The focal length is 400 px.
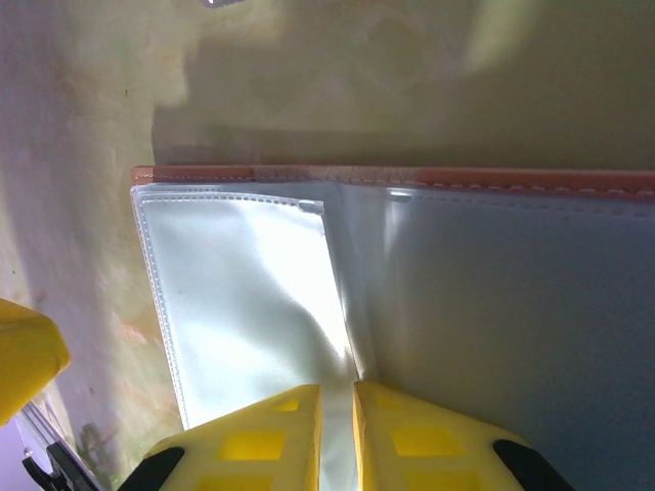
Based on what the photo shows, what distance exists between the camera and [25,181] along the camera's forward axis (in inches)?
8.97

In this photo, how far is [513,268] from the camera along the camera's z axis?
6.5 centimetres

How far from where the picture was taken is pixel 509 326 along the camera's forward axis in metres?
0.068

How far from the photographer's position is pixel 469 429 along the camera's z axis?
0.068 meters

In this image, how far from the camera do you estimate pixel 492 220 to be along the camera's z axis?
2.54 inches

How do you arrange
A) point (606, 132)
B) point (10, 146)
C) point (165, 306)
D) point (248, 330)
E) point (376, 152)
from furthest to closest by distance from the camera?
point (10, 146) > point (165, 306) > point (248, 330) > point (376, 152) > point (606, 132)

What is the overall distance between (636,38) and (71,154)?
196mm

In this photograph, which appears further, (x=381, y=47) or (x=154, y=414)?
(x=154, y=414)

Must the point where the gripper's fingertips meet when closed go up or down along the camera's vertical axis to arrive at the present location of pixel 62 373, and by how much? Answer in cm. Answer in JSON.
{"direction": "down", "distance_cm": 6.3}

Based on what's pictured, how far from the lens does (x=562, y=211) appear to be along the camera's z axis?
5.8 cm

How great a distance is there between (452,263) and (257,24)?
66 mm

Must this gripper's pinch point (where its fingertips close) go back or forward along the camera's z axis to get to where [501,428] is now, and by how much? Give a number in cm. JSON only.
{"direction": "back", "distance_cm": 2.0}

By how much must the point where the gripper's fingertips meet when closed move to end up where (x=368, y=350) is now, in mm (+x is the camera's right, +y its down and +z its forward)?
(7, -13, -4)

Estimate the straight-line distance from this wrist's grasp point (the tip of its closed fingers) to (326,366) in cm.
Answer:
0.9

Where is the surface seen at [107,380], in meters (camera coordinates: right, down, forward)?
(-0.131, 0.079, 0.233)

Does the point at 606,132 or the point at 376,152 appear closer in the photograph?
the point at 606,132

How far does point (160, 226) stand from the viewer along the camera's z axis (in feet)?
0.397

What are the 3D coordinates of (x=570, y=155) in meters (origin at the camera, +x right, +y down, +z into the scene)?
(0.035, -0.013, 0.057)

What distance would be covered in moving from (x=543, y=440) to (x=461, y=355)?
0.020 metres

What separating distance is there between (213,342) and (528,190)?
0.100 meters

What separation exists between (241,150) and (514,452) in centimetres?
8.6

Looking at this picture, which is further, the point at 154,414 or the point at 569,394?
the point at 154,414

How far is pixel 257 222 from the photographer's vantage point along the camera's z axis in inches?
3.74

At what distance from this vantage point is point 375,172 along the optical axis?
77 mm

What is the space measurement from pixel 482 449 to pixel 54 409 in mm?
432

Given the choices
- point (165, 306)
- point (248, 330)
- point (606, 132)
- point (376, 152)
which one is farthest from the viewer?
point (165, 306)

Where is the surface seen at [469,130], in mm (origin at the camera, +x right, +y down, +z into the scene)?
(23, -19, 65)
